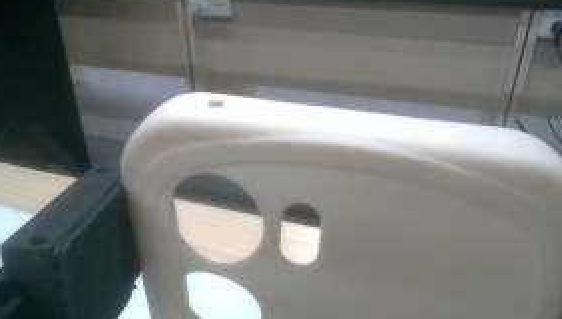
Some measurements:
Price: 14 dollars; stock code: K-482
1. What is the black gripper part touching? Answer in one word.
Case
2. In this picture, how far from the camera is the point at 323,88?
Depth: 5.4 feet.
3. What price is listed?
The listed price is 14 dollars.
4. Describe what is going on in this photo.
A pale, cream-coloured phone case with rounded corners and several cutouts stands upright in the foreground, with a black gripper part against its left side. Behind it are a desk-like surface, beige panels and wall outlets near the top of the view.
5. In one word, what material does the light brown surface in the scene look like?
Wood
